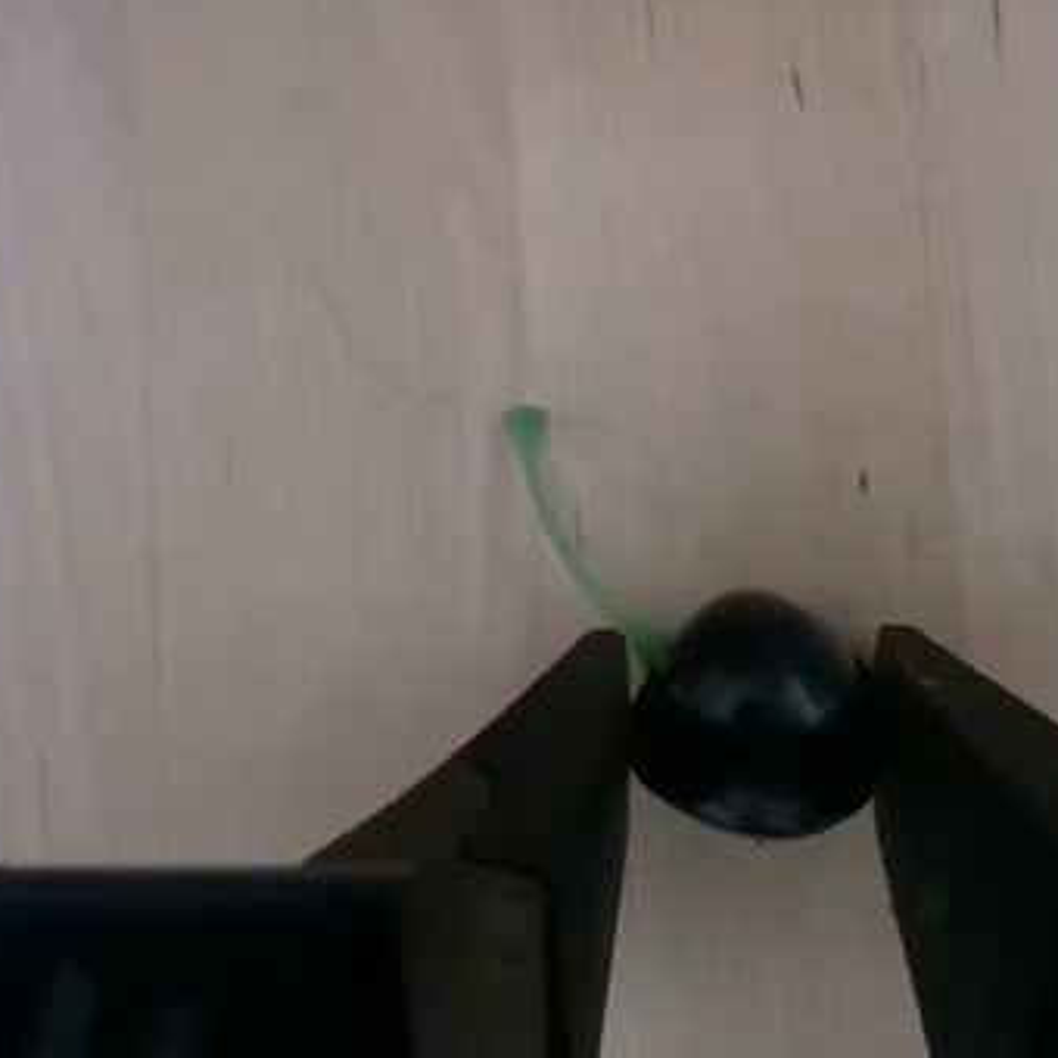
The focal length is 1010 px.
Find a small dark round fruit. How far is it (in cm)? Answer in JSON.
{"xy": [763, 726], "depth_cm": 9.8}
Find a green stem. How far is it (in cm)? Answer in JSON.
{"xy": [521, 421], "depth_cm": 12.0}
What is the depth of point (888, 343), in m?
0.12
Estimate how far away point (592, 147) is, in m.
0.12
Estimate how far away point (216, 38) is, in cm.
12.6
